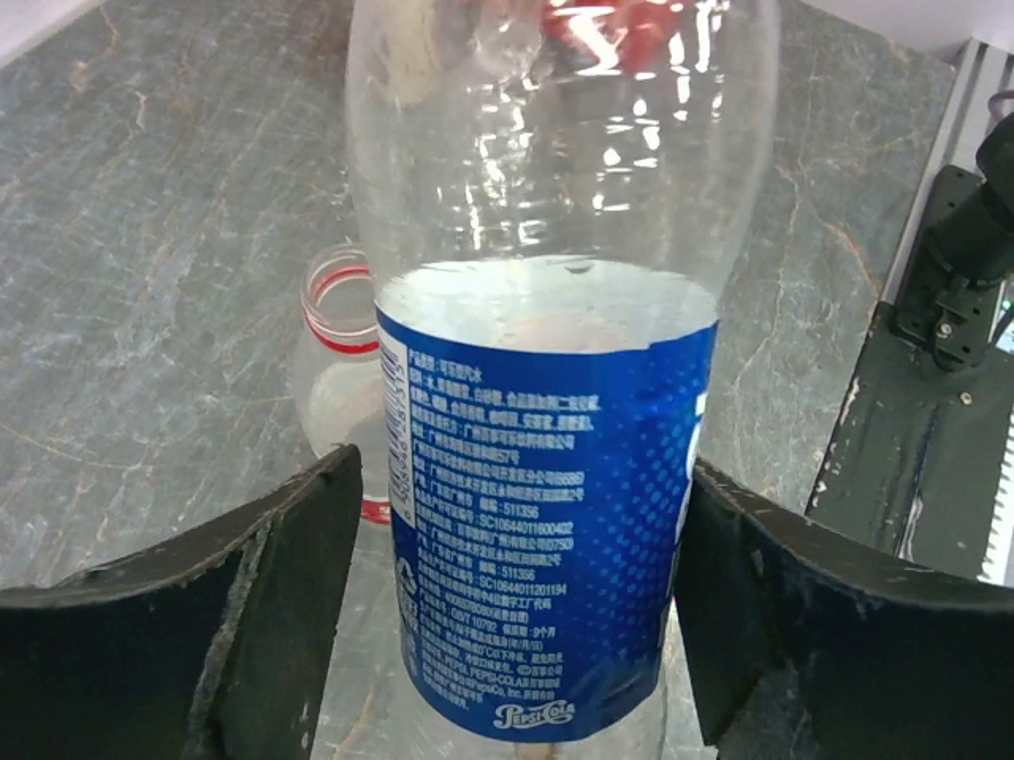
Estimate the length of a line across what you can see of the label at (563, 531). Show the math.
Real span ≈ 5.1 cm
Opposite edges: (393, 525), (676, 536)
Span in pixels = sqrt((676 - 393)^2 + (536 - 525)^2) = 283 px
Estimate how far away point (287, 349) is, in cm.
41.7
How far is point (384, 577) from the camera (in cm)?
36.2
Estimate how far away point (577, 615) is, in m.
0.103
